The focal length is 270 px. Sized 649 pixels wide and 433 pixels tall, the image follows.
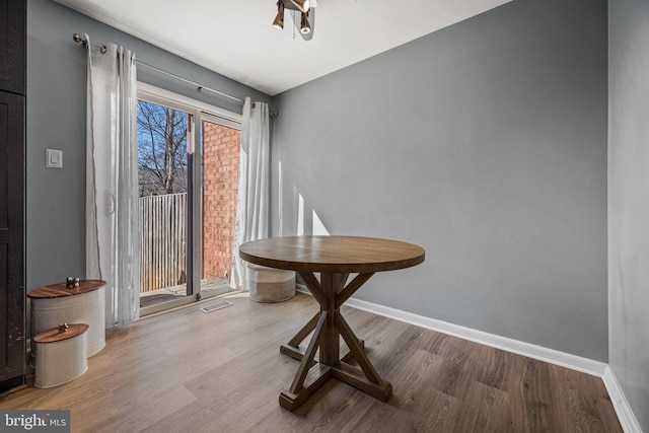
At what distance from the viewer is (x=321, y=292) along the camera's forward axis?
5.20ft

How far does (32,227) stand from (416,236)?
2869 mm

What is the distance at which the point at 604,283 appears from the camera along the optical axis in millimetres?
1661

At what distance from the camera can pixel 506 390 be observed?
152cm

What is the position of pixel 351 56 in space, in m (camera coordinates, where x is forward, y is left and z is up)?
(2.65, -0.26, 1.57)

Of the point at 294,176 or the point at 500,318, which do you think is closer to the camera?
the point at 500,318

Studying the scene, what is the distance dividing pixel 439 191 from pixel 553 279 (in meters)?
0.96

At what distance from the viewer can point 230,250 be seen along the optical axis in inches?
131

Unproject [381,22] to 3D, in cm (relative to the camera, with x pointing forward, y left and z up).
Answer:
(217, -46, 155)

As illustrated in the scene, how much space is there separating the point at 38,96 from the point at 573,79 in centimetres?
357

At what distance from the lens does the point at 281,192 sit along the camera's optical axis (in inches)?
136

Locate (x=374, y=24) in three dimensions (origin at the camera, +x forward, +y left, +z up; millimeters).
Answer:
(2191, -406, 1550)

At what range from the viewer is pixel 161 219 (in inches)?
109

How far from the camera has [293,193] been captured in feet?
11.0

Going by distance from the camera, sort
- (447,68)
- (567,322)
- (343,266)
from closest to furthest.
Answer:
(343,266)
(567,322)
(447,68)

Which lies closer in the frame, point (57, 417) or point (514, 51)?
point (57, 417)

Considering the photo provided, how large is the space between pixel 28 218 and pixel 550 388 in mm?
3443

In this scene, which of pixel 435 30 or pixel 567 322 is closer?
pixel 567 322

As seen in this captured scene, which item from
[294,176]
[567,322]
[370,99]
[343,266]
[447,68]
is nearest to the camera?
[343,266]

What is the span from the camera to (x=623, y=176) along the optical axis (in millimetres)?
1402

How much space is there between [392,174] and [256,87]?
2075mm

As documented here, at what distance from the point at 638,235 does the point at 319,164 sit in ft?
8.07

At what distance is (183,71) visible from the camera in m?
2.68
